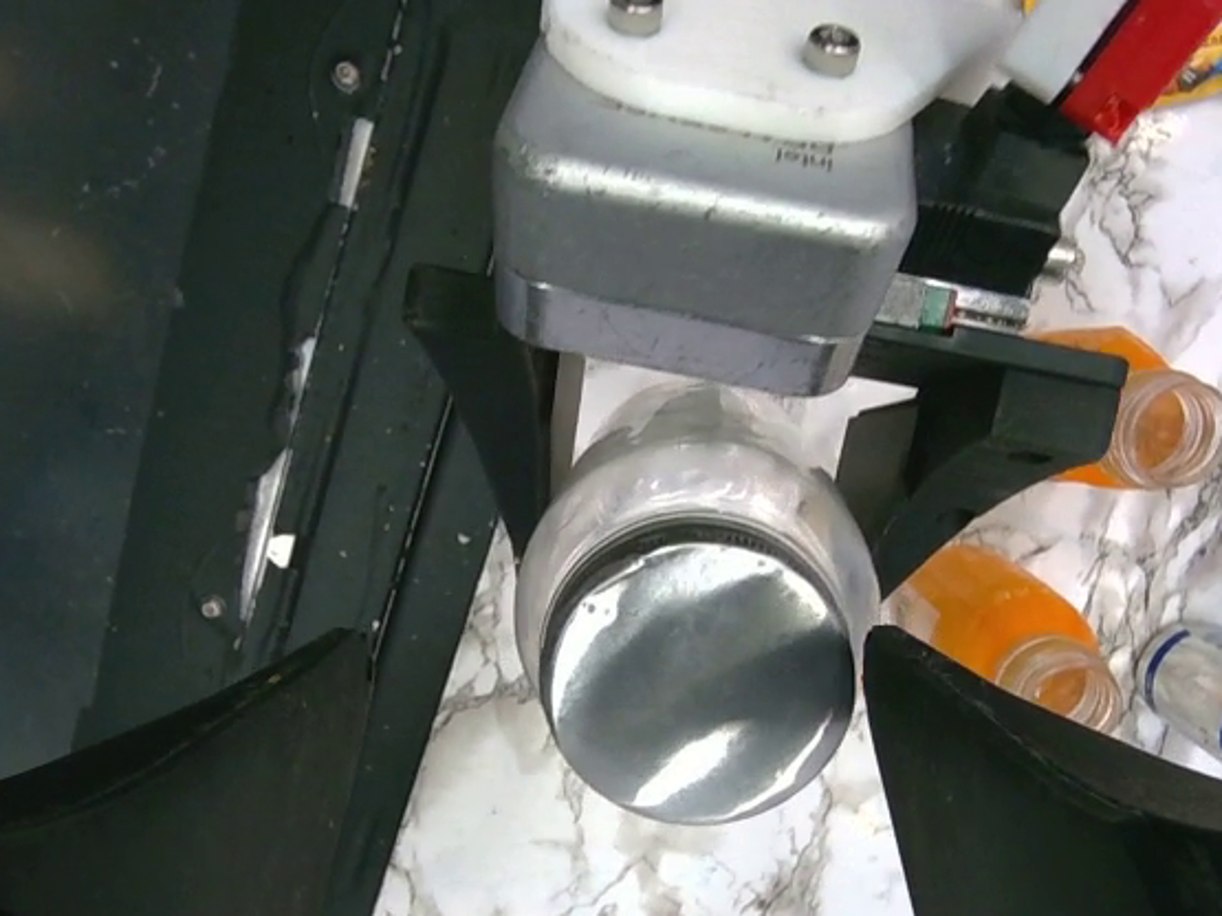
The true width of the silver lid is 52 mm.
